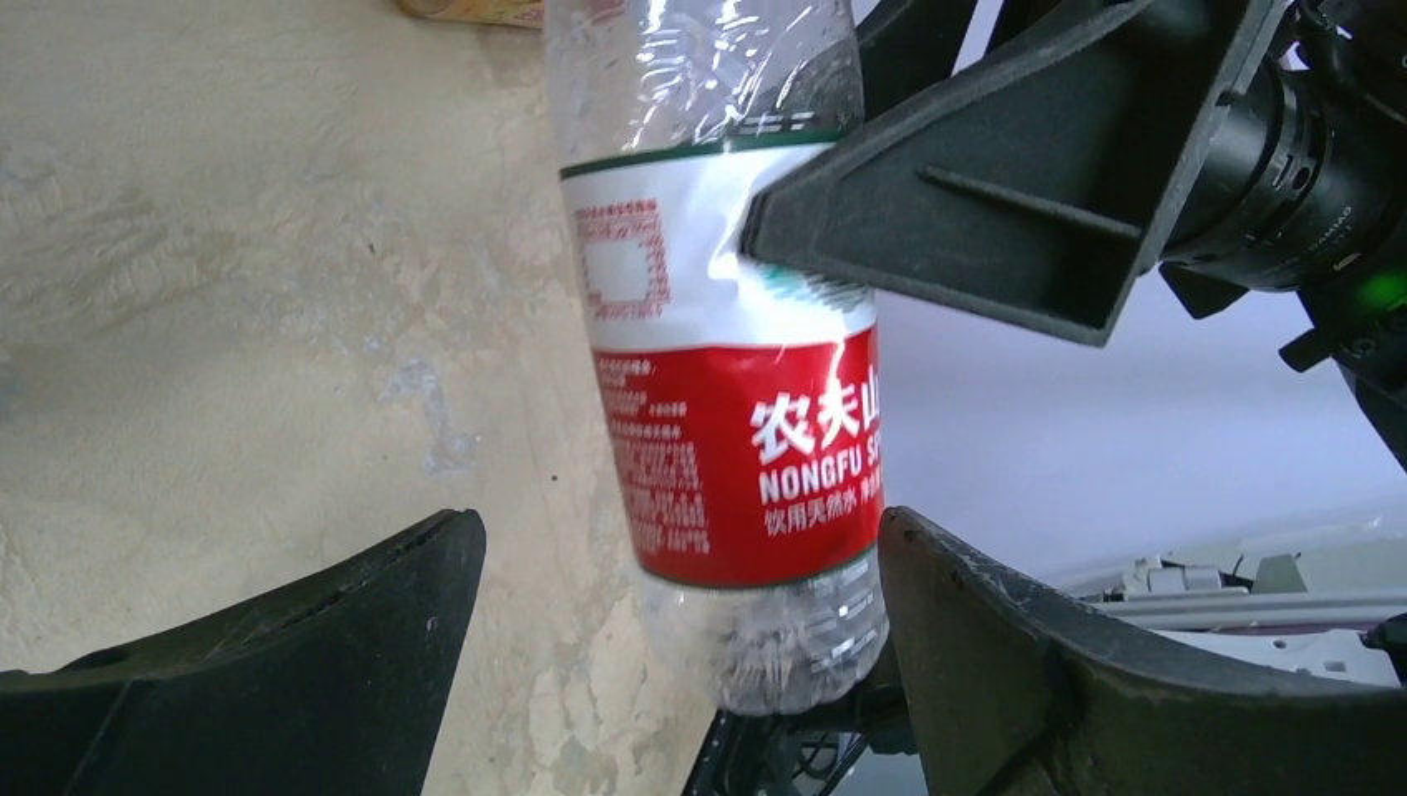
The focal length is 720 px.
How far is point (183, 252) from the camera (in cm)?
25.5
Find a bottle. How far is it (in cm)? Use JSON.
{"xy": [705, 95], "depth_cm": 13.1}
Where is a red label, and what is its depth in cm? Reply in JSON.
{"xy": [745, 423], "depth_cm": 14.2}
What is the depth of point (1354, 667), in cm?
35.5
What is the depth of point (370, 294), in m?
0.315
